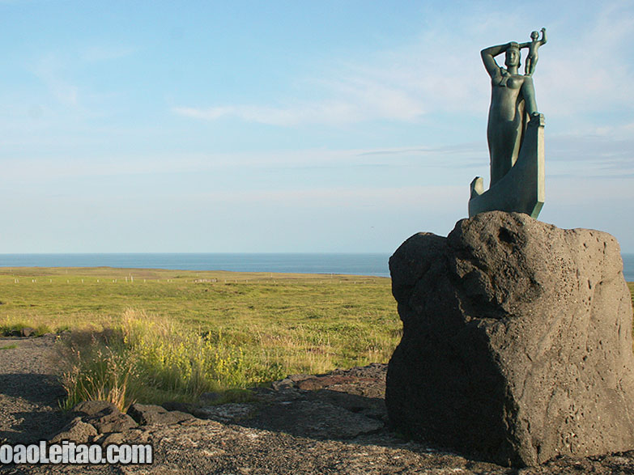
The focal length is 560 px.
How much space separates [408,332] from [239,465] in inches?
96.7

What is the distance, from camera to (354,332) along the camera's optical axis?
19.9 m

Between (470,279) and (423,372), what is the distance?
130 centimetres

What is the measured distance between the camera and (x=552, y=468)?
17.7 ft

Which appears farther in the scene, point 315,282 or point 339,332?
point 315,282

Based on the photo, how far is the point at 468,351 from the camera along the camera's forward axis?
19.2 feet

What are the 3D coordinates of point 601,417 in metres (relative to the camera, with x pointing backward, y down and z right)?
(-5.89, 1.92, 3.04)

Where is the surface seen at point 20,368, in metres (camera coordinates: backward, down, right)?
(-11.06, 2.57, -5.79)

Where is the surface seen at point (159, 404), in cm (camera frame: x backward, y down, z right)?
(-811, 241, -227)

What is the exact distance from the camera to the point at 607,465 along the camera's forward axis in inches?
216

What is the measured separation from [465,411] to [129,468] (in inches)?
137

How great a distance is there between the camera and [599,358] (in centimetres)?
615

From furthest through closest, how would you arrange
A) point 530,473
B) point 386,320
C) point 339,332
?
point 386,320 > point 339,332 > point 530,473

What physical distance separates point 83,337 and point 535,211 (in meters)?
8.96

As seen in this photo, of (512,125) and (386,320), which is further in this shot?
(386,320)

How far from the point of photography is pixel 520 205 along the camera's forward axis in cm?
806

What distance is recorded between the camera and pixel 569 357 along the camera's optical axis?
5917mm

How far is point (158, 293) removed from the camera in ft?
145

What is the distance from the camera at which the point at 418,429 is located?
644 centimetres

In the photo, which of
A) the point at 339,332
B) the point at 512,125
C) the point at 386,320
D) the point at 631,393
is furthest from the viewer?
the point at 386,320

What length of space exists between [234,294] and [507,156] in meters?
37.2

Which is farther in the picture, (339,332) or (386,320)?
(386,320)

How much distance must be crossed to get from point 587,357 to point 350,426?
2.94 m
